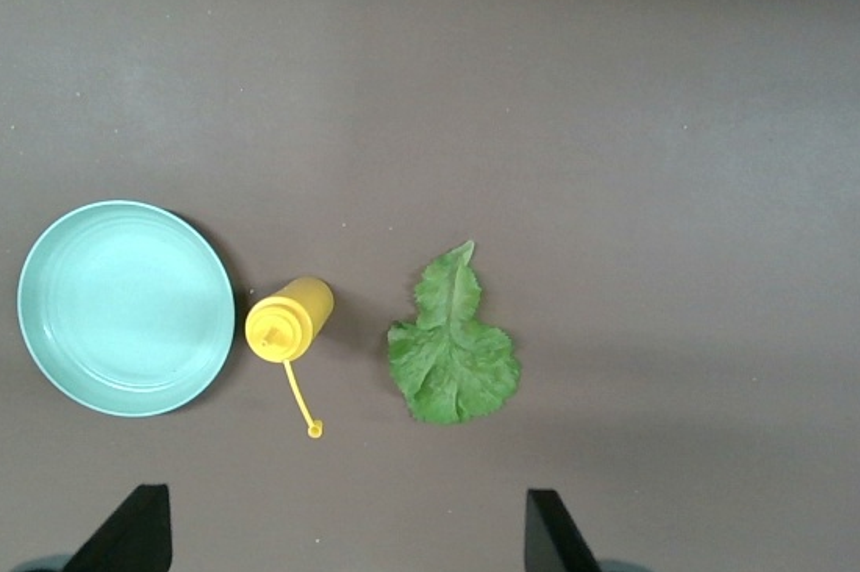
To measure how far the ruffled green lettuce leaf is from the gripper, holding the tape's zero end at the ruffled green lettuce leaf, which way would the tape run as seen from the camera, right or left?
left
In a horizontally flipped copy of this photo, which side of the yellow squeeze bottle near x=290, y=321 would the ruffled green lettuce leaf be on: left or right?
left
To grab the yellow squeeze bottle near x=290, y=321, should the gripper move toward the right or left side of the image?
left
